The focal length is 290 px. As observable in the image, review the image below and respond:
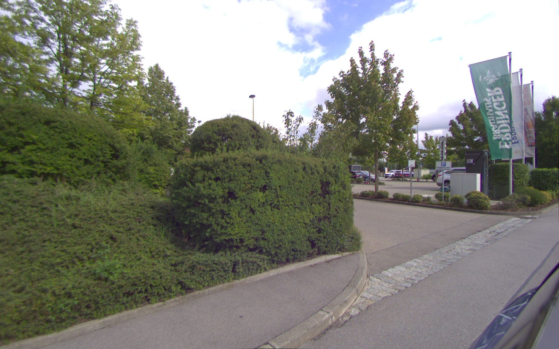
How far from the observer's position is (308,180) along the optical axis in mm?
4079

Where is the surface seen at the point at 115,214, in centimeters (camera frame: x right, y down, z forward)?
(-188, 48, 339)

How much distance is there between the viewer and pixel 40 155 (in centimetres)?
374

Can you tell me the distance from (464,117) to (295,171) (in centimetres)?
2287

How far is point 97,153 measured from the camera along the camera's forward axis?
4.19 metres

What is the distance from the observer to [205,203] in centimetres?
333

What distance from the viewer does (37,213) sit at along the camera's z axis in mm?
2975

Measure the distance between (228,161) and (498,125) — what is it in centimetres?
1435

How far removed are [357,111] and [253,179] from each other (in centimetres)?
1380

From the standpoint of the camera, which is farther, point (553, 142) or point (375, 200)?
point (553, 142)

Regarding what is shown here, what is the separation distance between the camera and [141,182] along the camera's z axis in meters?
4.89

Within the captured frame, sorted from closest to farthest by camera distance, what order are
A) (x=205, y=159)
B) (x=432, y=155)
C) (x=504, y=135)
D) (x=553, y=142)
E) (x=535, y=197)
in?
(x=205, y=159)
(x=535, y=197)
(x=504, y=135)
(x=553, y=142)
(x=432, y=155)

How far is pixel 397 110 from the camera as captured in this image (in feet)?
52.6

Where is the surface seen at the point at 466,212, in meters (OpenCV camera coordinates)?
(6.88, 1.42, 10.42)

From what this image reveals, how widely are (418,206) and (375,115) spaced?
16.7 feet

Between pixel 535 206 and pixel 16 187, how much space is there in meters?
15.7

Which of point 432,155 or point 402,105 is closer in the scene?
point 402,105

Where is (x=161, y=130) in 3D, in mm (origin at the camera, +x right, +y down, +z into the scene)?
(-8015, -2761, 20272)

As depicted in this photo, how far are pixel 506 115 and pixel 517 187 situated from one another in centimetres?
341

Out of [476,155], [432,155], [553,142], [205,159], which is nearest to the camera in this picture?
[205,159]

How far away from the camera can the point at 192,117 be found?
2252 centimetres

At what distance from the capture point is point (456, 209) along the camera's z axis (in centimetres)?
1116
